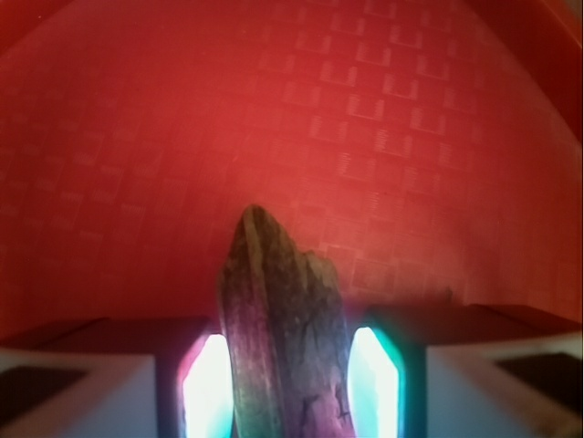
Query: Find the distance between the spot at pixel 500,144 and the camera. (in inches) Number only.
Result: 3.1
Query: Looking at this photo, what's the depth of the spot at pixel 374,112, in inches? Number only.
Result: 3.1
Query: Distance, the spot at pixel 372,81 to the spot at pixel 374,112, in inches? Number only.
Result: 0.4
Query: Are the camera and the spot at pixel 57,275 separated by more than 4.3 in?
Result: no
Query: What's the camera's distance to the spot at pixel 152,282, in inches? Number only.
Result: 2.8
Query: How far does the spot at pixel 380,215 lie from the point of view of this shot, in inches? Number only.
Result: 2.9
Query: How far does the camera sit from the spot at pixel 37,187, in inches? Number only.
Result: 2.9
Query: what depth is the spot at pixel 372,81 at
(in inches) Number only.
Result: 3.2
